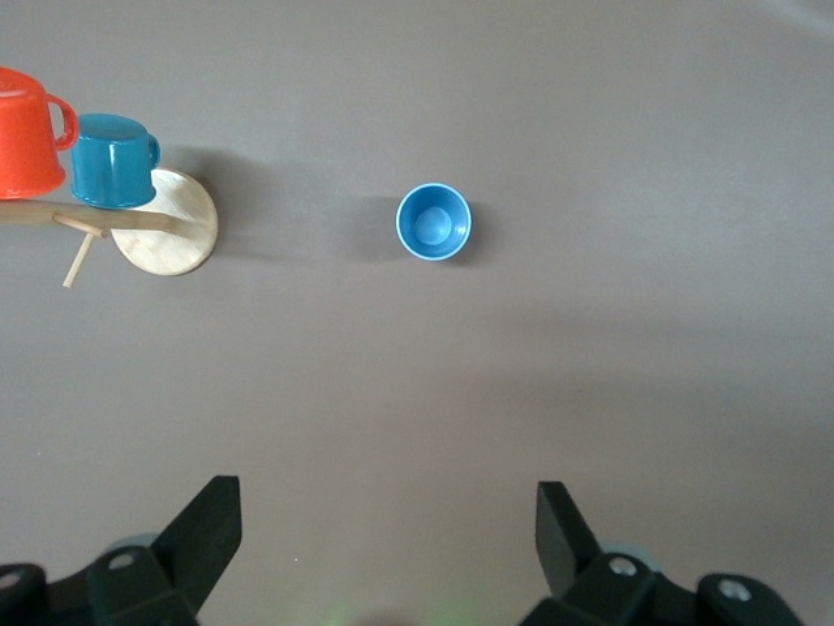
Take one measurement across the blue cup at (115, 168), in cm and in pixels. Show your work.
Physical size ≈ 8.9 cm
Edge pixels: (115, 115), (115, 208)
Size in pixels = 208 - 115 = 93 px
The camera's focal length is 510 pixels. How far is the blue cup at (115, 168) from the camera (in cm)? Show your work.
Distance from the camera = focal length * physical size / size in pixels = 510 * 8.9 / 93 = 48.8 cm
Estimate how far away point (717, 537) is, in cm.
69.1
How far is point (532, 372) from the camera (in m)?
0.66
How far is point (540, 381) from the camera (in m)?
0.66
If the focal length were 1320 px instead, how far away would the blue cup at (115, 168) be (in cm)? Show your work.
Distance from the camera = focal length * physical size / size in pixels = 1320 * 8.9 / 93 = 126.3 cm
